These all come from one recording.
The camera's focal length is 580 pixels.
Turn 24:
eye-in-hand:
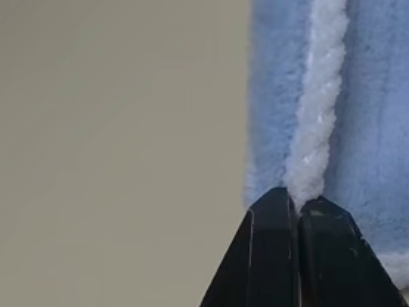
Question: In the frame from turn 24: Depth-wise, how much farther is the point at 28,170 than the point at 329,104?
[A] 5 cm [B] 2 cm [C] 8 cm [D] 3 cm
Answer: [D] 3 cm

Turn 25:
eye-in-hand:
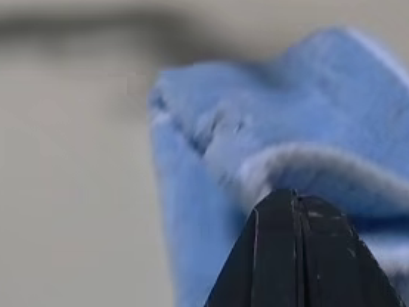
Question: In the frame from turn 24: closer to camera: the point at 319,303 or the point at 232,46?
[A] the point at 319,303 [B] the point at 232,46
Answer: [A] the point at 319,303

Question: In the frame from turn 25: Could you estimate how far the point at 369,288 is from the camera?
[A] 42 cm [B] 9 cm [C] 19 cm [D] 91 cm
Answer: [B] 9 cm

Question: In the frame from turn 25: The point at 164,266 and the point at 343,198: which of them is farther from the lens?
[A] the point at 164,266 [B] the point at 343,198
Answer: [A] the point at 164,266

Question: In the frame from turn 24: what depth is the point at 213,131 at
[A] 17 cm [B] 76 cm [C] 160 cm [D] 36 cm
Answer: [A] 17 cm

